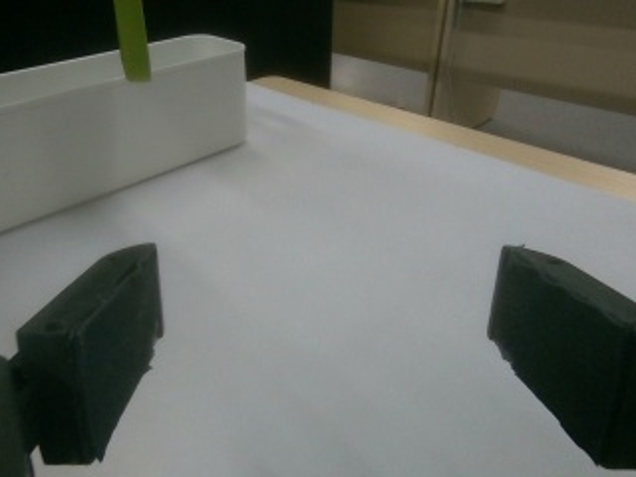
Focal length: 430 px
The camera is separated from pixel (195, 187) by 38 centimeters.
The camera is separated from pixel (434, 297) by 27 centimeters.
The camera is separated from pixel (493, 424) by 20 centimeters.
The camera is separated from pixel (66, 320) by 6 centimeters.
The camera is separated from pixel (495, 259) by 30 centimeters.
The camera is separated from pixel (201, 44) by 45 centimeters.
